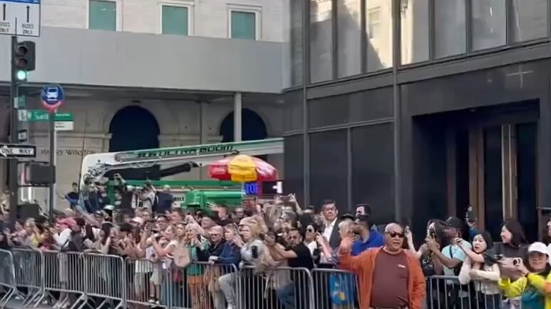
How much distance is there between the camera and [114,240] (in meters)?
21.4

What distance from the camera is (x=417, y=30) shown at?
22374mm

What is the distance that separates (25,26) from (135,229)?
685cm

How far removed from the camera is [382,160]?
75.8 ft

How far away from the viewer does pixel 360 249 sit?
14.9 m

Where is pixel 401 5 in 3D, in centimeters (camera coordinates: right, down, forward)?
(224, -267, 2284)

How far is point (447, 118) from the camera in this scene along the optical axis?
22087 mm

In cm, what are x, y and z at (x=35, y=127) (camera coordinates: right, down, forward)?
(-750, -85, 4074)

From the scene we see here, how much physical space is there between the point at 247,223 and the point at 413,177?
5459mm

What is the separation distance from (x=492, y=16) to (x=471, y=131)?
2245 millimetres

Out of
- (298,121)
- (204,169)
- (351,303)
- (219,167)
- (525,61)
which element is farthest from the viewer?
(204,169)

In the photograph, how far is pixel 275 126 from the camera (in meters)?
45.2

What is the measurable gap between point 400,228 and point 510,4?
8956 millimetres

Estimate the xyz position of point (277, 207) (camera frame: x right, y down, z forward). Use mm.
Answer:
(43, 905, 21990)

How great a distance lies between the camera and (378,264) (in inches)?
468

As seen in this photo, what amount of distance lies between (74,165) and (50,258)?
18.8 metres

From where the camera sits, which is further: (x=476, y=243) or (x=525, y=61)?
(x=525, y=61)

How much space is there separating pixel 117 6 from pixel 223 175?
1314 centimetres

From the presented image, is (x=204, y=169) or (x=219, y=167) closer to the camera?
(x=219, y=167)

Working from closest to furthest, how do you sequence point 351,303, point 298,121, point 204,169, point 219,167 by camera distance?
point 351,303
point 298,121
point 219,167
point 204,169

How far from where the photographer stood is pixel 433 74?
71.3ft

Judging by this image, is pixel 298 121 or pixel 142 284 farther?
pixel 298 121

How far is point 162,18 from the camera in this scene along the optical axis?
142 feet
